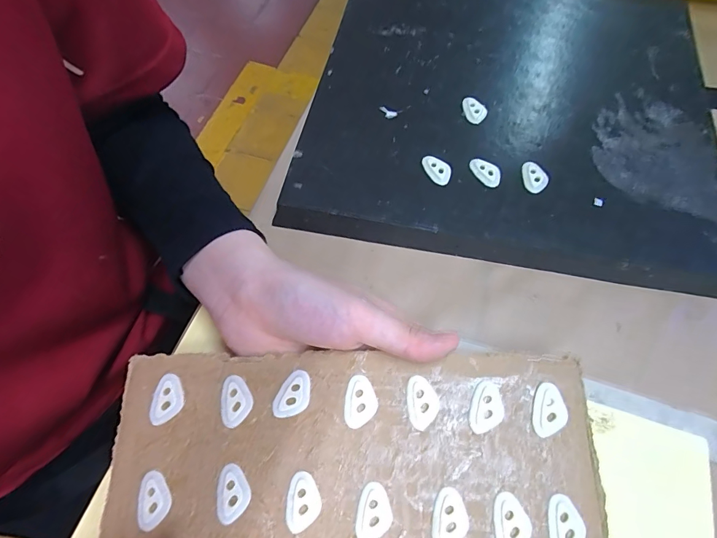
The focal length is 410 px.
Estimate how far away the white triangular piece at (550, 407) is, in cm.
20.6
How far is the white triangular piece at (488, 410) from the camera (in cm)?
20.9
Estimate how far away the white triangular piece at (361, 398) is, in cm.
21.4
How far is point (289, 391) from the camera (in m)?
0.214
